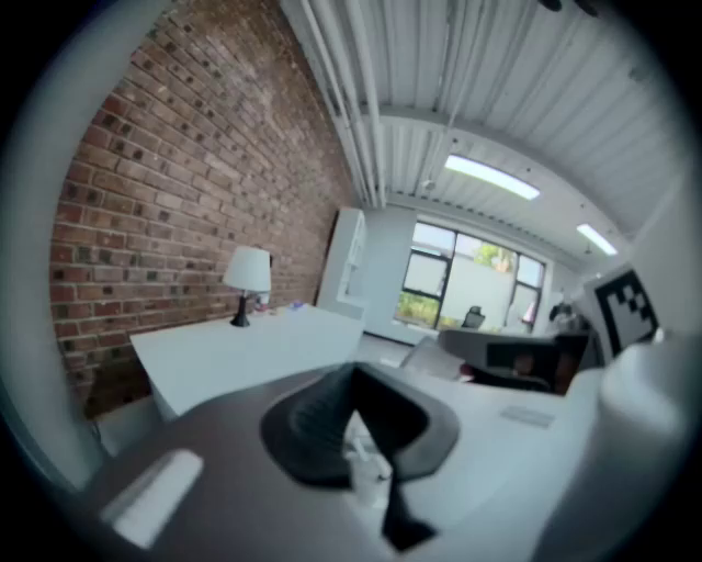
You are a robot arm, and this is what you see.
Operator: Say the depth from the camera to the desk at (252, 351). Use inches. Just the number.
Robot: 20.4
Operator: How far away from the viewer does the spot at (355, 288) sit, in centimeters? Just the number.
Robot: 312.7
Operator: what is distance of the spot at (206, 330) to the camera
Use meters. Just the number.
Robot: 0.518
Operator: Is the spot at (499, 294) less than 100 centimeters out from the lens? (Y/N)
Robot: N.
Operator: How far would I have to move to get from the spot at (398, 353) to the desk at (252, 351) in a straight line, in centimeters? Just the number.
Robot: 265.5
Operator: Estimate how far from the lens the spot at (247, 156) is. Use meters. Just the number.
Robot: 0.651
